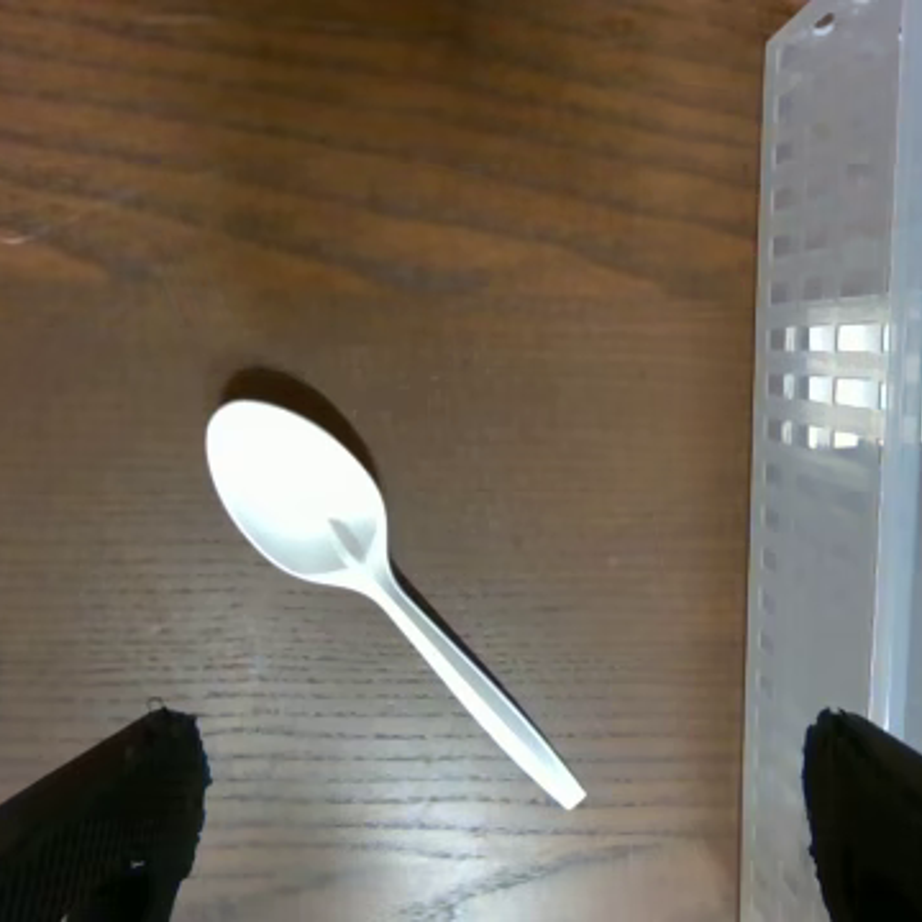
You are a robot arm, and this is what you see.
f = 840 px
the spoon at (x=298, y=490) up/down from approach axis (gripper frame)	1.5 inches down
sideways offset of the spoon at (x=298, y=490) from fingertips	2.2 inches to the left
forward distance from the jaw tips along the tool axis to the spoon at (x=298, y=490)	5.5 inches
